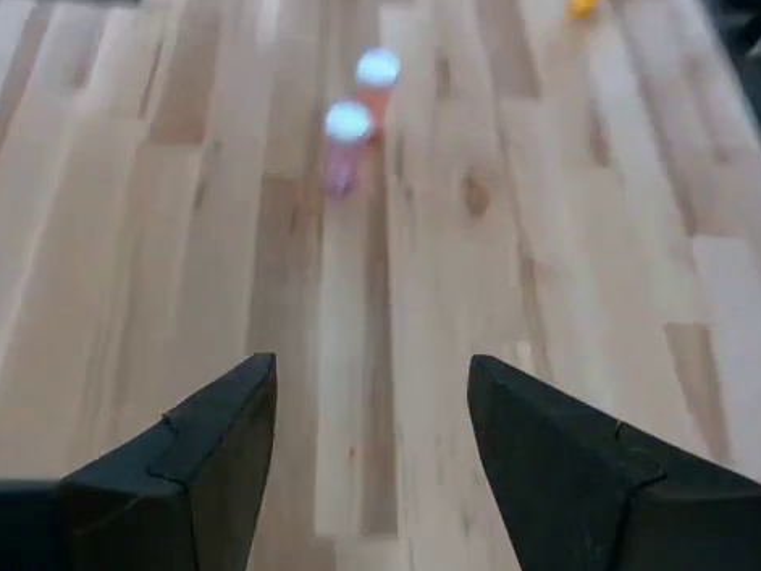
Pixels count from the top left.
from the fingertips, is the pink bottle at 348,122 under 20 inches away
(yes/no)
yes
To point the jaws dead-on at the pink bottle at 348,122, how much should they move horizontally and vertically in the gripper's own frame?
0.1 inches to the left and 1.7 inches up
